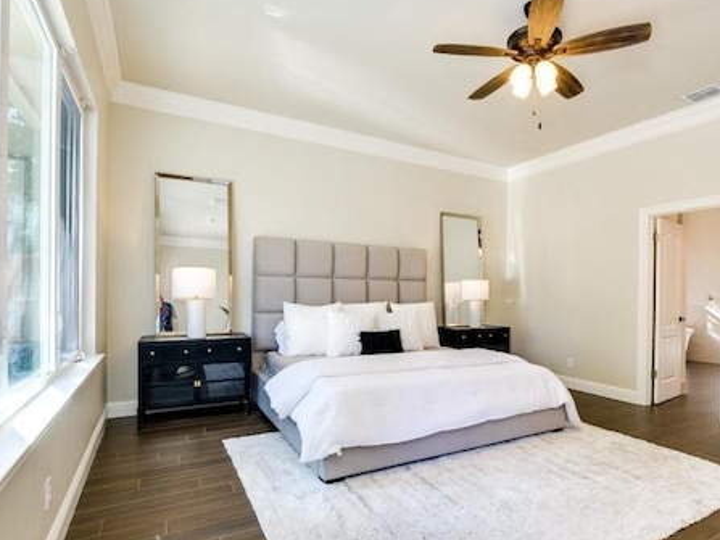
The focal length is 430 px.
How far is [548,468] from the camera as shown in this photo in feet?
9.01

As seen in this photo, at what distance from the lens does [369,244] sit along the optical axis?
534 cm

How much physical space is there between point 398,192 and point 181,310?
286cm

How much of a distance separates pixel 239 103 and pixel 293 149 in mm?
698

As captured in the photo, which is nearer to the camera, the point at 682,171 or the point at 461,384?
the point at 461,384

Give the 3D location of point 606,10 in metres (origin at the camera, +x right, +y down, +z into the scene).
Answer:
(1.61, -1.68, 2.71)

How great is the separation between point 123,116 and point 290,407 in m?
3.22

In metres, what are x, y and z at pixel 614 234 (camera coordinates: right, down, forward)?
(2.96, -0.41, 4.68)

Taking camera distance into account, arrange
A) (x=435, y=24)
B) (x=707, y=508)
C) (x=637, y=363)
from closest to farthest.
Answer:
(x=707, y=508) < (x=435, y=24) < (x=637, y=363)

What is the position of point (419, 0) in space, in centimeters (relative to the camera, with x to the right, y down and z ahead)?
(40, -170, 281)

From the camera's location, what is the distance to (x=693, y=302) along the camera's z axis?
7.28 metres

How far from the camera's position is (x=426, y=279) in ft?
18.2

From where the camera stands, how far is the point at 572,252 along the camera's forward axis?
205 inches

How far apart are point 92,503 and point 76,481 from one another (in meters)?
0.16

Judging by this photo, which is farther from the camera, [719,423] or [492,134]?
[492,134]

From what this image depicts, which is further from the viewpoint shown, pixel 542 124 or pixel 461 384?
pixel 542 124

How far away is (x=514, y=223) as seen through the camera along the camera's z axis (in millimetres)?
6135

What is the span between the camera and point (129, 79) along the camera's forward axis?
4.33 m

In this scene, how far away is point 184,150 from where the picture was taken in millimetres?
4640

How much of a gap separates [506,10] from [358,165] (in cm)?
273

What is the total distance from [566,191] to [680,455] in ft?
11.3

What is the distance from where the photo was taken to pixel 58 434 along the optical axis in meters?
2.21

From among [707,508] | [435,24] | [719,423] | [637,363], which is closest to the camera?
[707,508]
